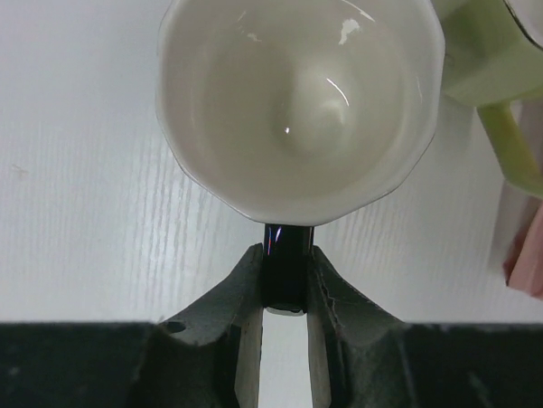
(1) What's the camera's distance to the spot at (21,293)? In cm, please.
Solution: 25 cm
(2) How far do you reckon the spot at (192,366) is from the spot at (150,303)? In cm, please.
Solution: 21 cm
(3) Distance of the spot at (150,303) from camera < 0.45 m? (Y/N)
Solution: Y
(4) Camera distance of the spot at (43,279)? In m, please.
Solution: 0.24 m
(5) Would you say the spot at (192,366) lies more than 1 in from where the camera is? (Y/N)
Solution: Y
